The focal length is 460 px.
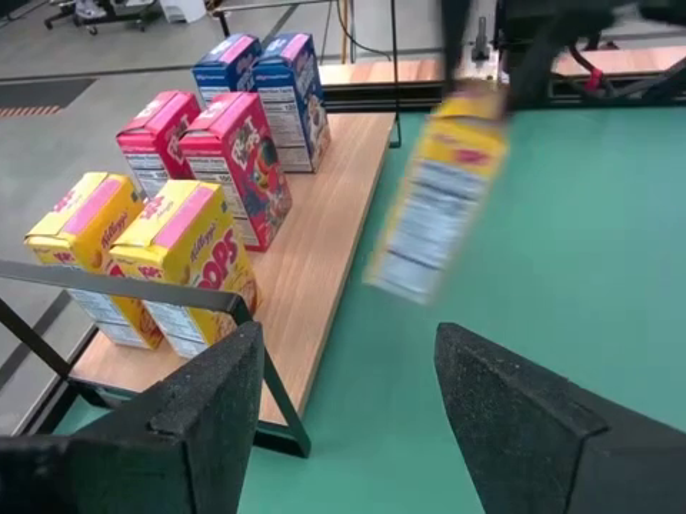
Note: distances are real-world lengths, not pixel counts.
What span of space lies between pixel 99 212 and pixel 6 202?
8.168 feet

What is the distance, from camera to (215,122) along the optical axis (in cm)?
34.9

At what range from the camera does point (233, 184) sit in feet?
1.202

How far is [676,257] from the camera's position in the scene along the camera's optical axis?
0.413 meters

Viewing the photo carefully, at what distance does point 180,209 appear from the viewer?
0.920 ft

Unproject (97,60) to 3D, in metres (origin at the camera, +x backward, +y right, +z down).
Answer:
(-3.381, -1.868, -1.497)

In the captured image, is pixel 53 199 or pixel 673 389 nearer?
pixel 673 389

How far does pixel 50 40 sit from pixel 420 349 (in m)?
4.858

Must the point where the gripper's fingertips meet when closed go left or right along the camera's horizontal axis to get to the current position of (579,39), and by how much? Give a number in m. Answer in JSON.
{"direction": "right", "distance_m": 0.113}

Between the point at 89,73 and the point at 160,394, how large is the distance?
3888 mm

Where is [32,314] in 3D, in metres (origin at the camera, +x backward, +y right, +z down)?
(-1.649, -1.173, 0.218)

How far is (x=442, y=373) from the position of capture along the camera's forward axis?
4.02 inches

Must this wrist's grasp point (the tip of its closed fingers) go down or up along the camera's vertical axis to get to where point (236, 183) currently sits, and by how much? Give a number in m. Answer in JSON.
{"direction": "up", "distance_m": 0.079}

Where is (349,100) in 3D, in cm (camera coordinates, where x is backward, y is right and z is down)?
(-67.7, 0.8, -22.7)

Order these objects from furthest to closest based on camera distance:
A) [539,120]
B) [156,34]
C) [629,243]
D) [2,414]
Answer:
[156,34]
[2,414]
[539,120]
[629,243]

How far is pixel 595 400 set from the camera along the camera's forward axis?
0.232 ft

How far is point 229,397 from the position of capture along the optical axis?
7.5cm

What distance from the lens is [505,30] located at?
52.1 centimetres

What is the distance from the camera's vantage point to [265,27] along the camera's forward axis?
338.6cm

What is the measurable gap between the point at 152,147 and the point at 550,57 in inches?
11.29

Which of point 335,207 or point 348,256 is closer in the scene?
point 348,256

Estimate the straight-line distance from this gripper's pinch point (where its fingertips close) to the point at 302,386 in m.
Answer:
0.227

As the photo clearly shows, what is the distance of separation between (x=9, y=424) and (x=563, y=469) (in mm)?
1723

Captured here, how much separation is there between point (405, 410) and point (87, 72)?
3.779 metres

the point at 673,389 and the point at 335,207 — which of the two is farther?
the point at 335,207

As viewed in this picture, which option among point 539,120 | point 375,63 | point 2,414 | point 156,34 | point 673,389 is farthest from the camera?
point 156,34

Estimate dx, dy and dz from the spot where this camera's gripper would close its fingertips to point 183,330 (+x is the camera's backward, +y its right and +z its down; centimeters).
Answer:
(-19.8, -11.1, 3.0)
